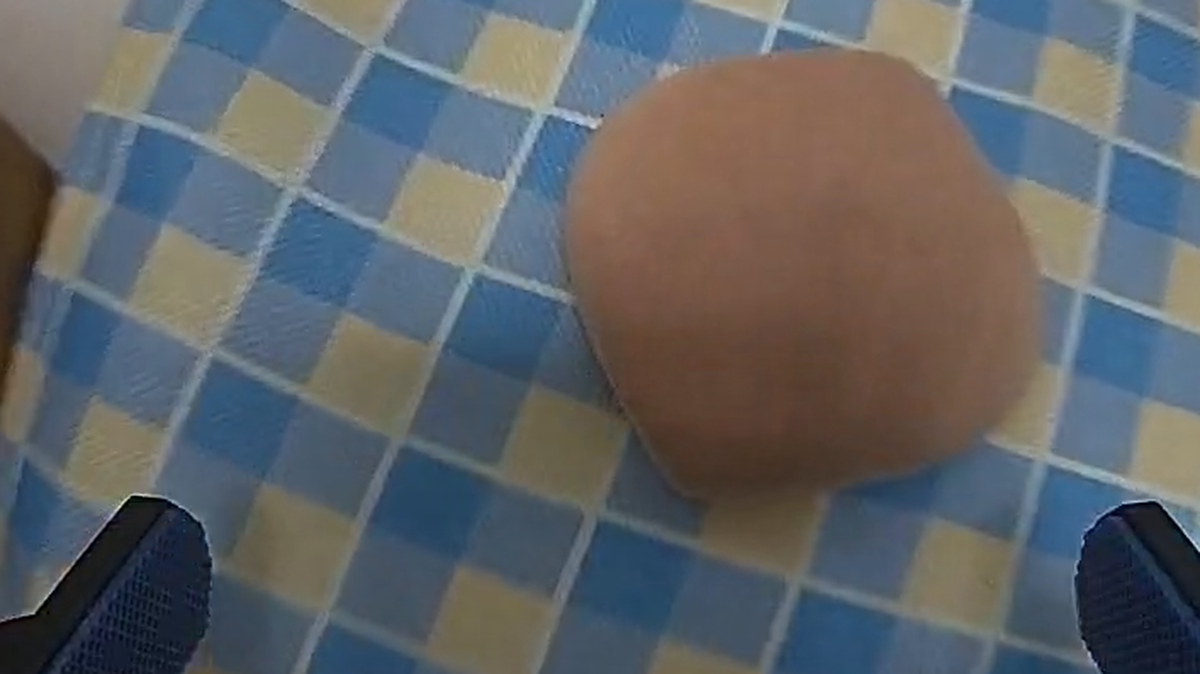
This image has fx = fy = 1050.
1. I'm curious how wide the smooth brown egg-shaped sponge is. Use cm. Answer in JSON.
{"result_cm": 6.0}
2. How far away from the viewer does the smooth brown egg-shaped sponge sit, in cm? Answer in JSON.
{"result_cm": 13.1}
